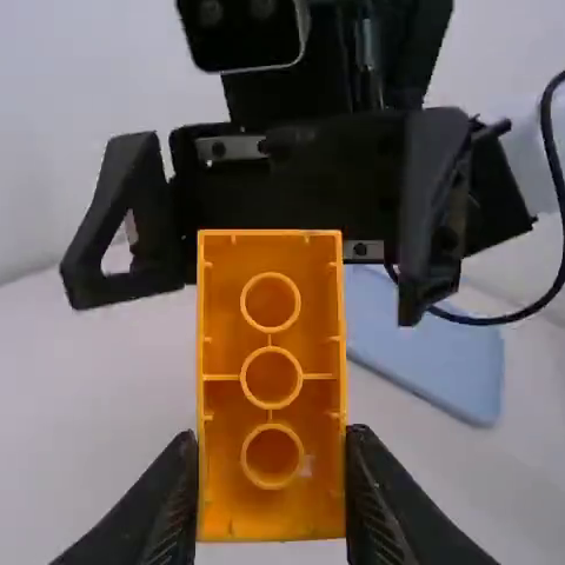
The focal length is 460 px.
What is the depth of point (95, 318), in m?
0.50
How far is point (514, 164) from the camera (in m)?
0.23
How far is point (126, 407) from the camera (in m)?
0.41
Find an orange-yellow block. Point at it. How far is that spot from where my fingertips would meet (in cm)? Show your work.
Where the fingertips would meet: at (273, 453), depth ≈ 9.5 cm
Orange-yellow block: at (273, 383), depth ≈ 9.9 cm
Forward = object depth - fingertip depth = 9.9 - 9.5 = 0.4 cm
Right of the fingertips ≈ 0.0 cm
Down from the fingertips ≈ -1.4 cm
Straight-line distance = sqrt(forward^2 + right^2 + down^2) = sqrt(0.4^2 + 0.0^2 + (-1.4)^2) = 1.5 cm
